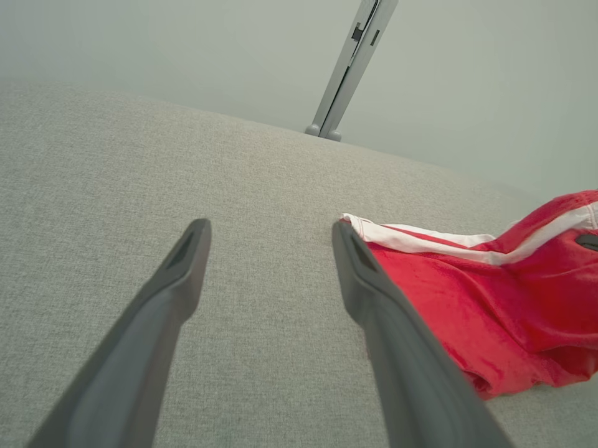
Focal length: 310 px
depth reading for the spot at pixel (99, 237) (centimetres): 22.2
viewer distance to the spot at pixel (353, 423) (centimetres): 21.3
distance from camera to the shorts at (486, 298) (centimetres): 32.1
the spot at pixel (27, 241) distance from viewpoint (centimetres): 19.9
